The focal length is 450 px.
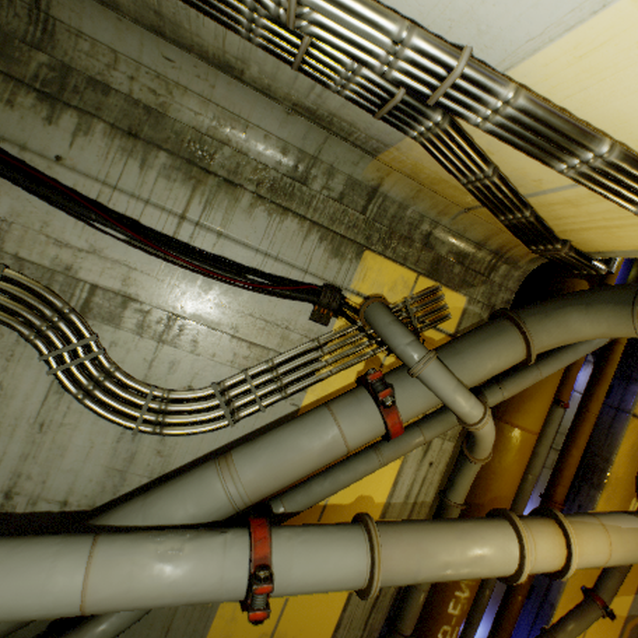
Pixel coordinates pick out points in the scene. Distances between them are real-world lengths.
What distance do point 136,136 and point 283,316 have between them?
1984mm

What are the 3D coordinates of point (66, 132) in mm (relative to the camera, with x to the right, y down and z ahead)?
(-2016, -1509, 3800)

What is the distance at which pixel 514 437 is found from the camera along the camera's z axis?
16.0 ft

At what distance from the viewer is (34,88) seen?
12.2 feet

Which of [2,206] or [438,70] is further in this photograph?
[2,206]

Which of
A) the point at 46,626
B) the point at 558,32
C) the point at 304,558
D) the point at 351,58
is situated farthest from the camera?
the point at 46,626

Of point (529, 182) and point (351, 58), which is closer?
point (351, 58)

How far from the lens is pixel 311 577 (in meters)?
3.40

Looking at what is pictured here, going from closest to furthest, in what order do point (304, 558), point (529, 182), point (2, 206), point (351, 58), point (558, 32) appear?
point (558, 32) → point (351, 58) → point (529, 182) → point (304, 558) → point (2, 206)

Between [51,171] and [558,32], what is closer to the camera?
[558,32]

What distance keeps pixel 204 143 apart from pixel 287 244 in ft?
3.68

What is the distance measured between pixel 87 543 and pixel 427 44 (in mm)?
3669

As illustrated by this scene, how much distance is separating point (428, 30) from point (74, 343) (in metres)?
3.48

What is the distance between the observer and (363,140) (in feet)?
12.3

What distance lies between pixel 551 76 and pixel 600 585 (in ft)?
20.1

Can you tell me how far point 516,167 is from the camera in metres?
3.05

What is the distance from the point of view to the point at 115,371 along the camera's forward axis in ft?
13.1

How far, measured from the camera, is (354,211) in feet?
14.5

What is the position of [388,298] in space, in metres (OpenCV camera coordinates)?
(0.74, -0.21, 4.61)

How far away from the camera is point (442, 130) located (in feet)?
9.08

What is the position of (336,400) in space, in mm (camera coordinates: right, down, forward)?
(174, 737, 4042)

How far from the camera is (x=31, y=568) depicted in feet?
9.85

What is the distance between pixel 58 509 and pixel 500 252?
16.0 feet
